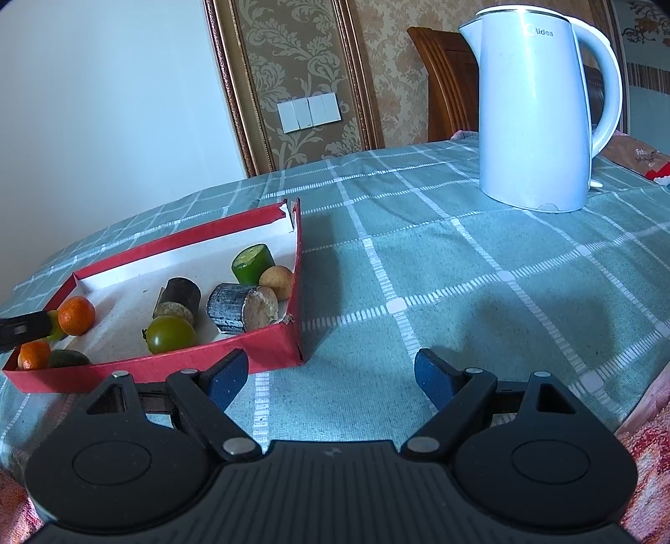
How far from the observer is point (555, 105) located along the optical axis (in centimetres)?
21.9

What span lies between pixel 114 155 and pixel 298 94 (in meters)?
0.571

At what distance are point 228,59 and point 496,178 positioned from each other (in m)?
0.722

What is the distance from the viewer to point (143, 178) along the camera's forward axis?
0.776 meters

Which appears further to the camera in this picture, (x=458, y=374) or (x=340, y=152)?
(x=340, y=152)

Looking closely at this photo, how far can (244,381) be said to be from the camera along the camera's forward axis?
0.122 m

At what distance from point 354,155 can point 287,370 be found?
0.519 meters

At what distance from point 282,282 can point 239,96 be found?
0.709m

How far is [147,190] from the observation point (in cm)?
79.6

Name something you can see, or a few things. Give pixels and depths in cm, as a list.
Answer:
- white kettle [540,113]: 23.1 cm
- green tomato-like fruit [170,333]: 18.5 cm
- small tan ball [277,281]: 21.8 cm
- tabletop [460,259]: 23.6 cm
- green cut cylinder [249,265]: 22.6 cm

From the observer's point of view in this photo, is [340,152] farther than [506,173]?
Yes

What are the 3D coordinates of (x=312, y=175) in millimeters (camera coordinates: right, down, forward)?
(-34, -178, 517)

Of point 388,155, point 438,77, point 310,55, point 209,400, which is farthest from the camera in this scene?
point 438,77

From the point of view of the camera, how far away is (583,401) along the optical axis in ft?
0.371

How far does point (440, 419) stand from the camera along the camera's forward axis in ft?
0.214

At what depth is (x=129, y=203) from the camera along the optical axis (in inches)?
31.11

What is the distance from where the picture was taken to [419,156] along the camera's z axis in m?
0.525

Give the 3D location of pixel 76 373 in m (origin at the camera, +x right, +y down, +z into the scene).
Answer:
(-0.179, 0.066, 0.158)
